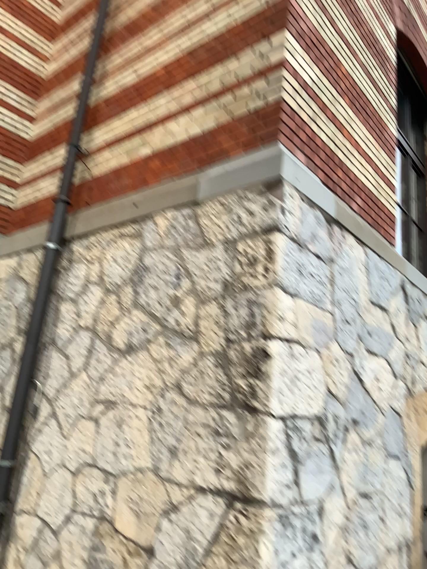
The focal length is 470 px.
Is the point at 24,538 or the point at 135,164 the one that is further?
the point at 135,164

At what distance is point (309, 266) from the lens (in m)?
2.64

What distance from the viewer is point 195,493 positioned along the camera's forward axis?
2.27 metres

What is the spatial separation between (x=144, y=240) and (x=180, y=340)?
750 mm

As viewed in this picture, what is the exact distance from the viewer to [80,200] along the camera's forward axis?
388cm

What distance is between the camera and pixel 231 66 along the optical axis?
320cm

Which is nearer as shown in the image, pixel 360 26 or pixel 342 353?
pixel 342 353

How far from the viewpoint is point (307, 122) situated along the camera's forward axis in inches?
120

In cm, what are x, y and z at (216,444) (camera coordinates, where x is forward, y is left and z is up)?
(227, -1, -80)

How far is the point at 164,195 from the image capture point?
121 inches

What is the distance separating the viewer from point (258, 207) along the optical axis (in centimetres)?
263

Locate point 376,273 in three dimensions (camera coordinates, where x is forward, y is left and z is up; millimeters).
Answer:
(3393, -1173, 36)

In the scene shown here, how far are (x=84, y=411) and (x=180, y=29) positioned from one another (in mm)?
2972

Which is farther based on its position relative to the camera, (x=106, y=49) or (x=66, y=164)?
(x=106, y=49)

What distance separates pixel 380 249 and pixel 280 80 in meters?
1.39

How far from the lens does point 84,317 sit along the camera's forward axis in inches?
130

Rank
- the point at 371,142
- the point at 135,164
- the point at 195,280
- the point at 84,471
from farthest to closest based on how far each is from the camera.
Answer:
the point at 371,142, the point at 135,164, the point at 84,471, the point at 195,280

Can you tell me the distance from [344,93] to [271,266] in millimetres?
1960

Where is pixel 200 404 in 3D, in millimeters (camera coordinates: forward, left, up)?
(2410, 64, -644)

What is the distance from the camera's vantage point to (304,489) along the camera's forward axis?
237 cm

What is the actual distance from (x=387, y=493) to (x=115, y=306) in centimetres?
218

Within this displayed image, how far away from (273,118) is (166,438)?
76.8 inches

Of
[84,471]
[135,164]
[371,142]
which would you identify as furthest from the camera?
[371,142]
